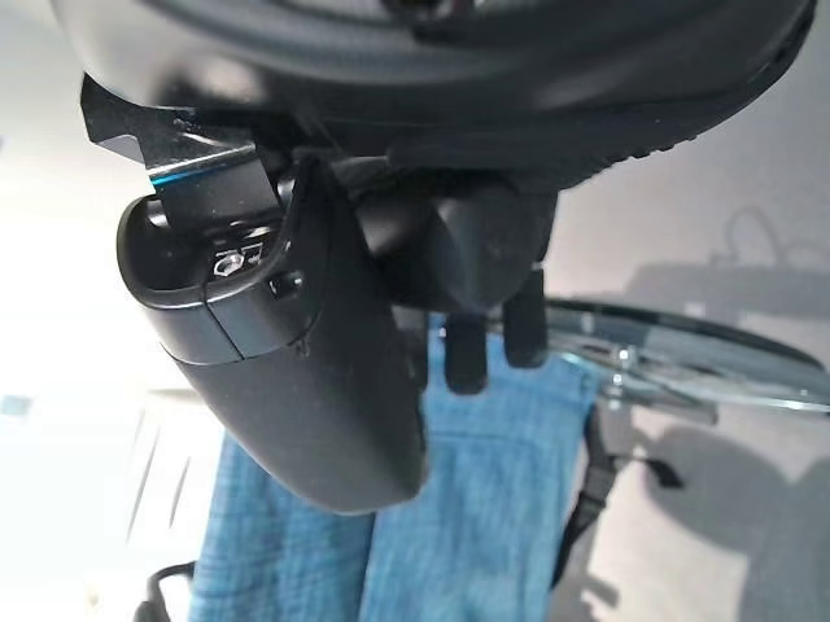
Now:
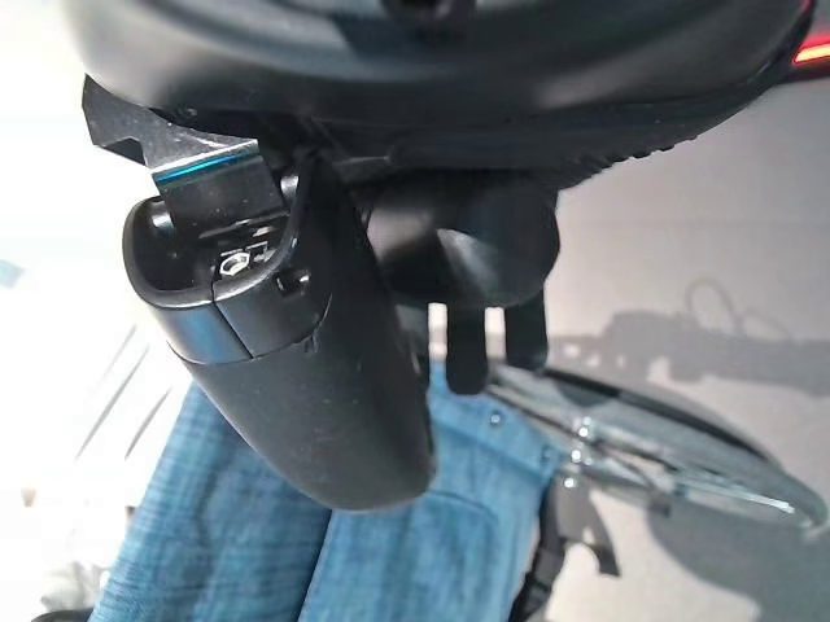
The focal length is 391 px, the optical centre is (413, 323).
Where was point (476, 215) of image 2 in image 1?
moved
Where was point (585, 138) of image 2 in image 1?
on the gripper
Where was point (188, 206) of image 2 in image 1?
on the gripper
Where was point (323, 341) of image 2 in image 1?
on the gripper
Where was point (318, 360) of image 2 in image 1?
on the gripper
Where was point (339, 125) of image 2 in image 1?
on the gripper
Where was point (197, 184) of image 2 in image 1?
on the gripper
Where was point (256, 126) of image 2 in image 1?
on the gripper
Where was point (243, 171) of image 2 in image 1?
on the gripper
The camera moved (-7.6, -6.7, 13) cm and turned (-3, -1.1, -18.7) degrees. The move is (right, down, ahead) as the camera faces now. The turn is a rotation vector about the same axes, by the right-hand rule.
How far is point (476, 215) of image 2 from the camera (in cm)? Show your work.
Match in image 1: it moved, so can't triangulate
Depth by eye ~ 8.4 cm
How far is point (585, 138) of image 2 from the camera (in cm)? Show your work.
Match in image 1: it moves with the camera, so can't triangulate
Depth by eye ~ 6.4 cm
